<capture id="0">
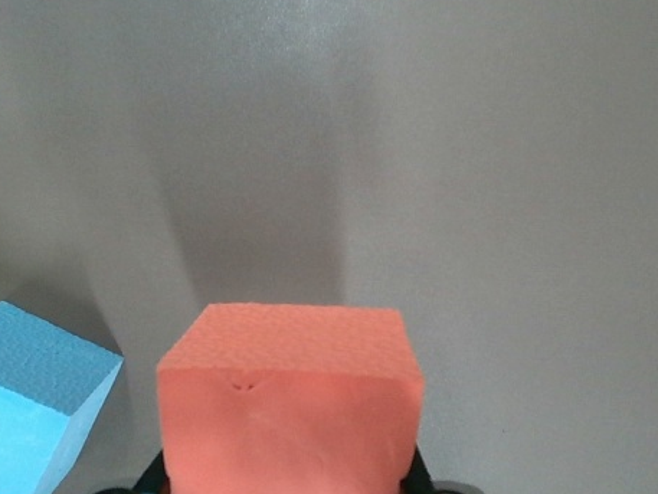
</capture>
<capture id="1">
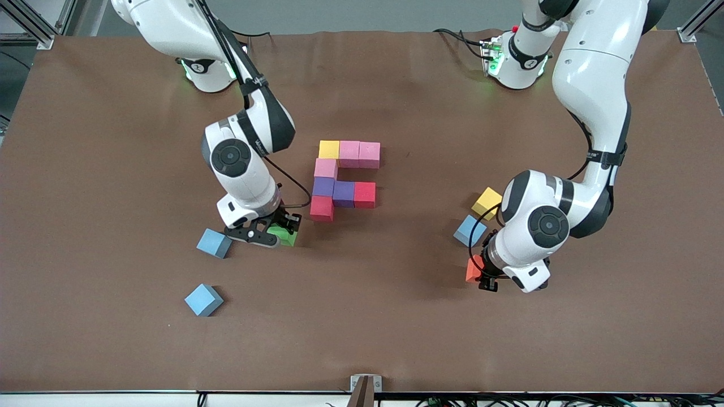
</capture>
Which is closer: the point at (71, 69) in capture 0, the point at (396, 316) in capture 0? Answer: The closer one is the point at (396, 316) in capture 0.
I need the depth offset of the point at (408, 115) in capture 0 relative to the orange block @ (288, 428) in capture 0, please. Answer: 11.8cm.
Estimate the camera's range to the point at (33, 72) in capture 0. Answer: Estimated at 23.2cm.
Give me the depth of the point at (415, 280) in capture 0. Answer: 25.2cm or so.
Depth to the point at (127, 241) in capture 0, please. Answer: 24.5cm or so.
